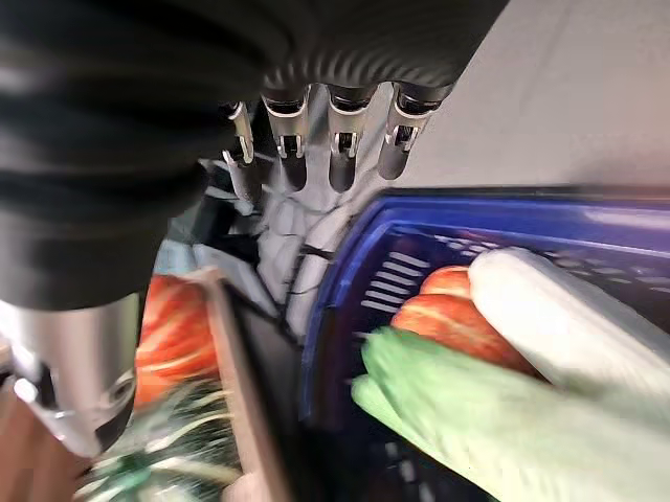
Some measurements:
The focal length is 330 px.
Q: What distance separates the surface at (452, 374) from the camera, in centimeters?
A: roughly 25 centimeters
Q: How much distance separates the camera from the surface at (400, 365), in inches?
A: roughly 11 inches
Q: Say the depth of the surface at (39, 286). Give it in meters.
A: roughly 0.05 meters
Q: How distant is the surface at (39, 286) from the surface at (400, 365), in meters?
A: roughly 0.27 meters
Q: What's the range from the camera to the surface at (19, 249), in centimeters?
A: roughly 5 centimeters
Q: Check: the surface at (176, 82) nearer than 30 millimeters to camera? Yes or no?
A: no
